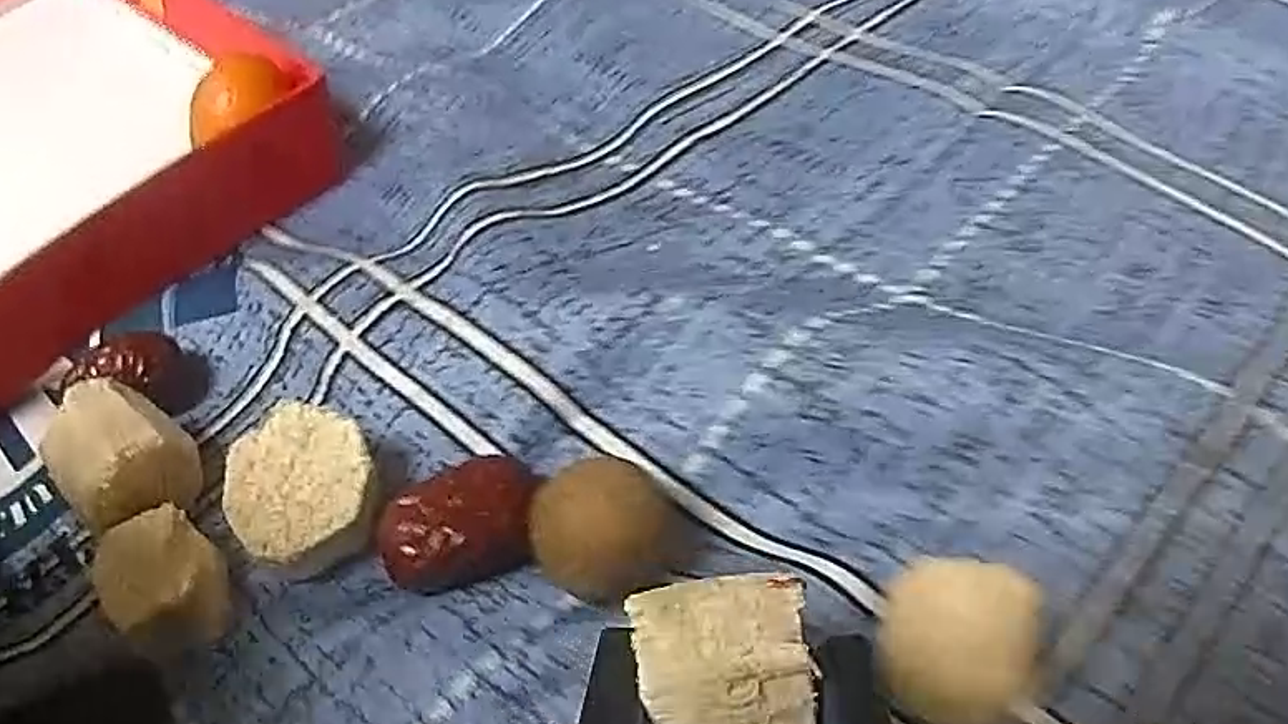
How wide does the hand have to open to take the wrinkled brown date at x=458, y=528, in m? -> 0.018
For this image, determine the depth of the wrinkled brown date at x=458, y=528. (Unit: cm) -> 15.3
